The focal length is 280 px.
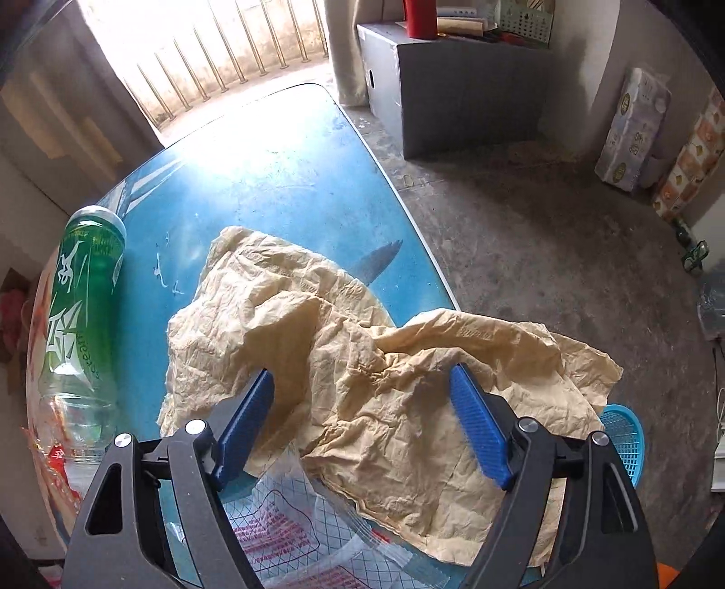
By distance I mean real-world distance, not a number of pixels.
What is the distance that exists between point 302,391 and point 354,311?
46 millimetres

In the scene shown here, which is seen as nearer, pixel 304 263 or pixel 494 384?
pixel 494 384

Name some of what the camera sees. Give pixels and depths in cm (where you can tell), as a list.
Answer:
- crumpled brown paper (362, 362): 11.8 cm
- blue basket (623, 439)

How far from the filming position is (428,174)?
77.6 centimetres

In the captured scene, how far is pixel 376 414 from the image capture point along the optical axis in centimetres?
11.0

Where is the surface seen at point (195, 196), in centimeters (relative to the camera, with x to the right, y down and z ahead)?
(-14.9, -9.4, 21.0)

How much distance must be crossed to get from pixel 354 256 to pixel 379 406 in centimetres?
8.8

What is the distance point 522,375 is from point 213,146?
13.30 inches

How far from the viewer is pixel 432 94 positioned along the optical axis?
0.588 metres

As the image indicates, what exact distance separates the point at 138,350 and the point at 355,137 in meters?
0.244

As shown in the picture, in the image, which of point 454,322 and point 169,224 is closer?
point 454,322

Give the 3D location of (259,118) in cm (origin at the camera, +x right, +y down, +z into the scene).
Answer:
(-11.0, -20.1, 24.5)

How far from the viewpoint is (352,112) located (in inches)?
37.73

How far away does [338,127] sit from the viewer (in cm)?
21.3

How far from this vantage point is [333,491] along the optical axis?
0.323 feet

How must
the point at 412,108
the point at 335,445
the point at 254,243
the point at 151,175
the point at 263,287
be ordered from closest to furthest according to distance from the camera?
the point at 335,445, the point at 263,287, the point at 254,243, the point at 151,175, the point at 412,108

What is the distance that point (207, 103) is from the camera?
134.4 centimetres

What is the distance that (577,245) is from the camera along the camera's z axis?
0.624 m
